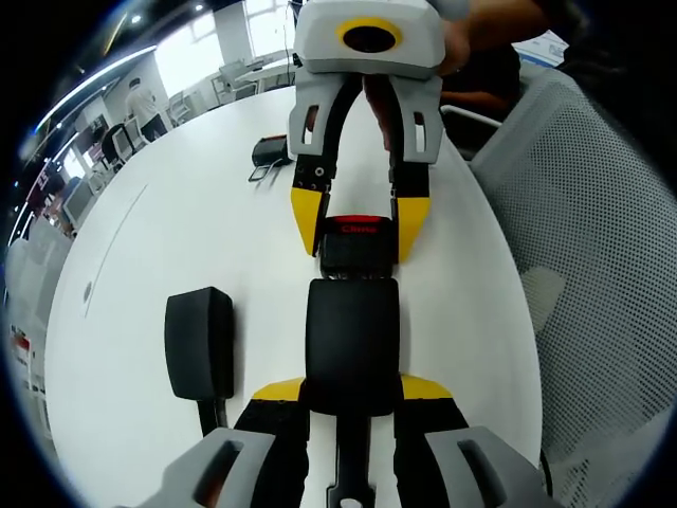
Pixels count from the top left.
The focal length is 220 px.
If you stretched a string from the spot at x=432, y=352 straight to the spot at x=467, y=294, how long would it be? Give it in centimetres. About 5 cm.
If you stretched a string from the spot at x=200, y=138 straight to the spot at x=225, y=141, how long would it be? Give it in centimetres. About 13 cm.
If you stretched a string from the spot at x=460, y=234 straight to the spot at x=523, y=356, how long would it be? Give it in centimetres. About 11 cm.
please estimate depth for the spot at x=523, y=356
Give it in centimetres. Roughly 12 cm from the viewpoint.
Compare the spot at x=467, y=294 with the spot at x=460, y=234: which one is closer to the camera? The spot at x=467, y=294 is in front.
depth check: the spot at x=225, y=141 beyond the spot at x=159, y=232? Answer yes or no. Yes.
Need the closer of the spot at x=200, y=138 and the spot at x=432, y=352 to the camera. Pretty sure it's the spot at x=432, y=352.
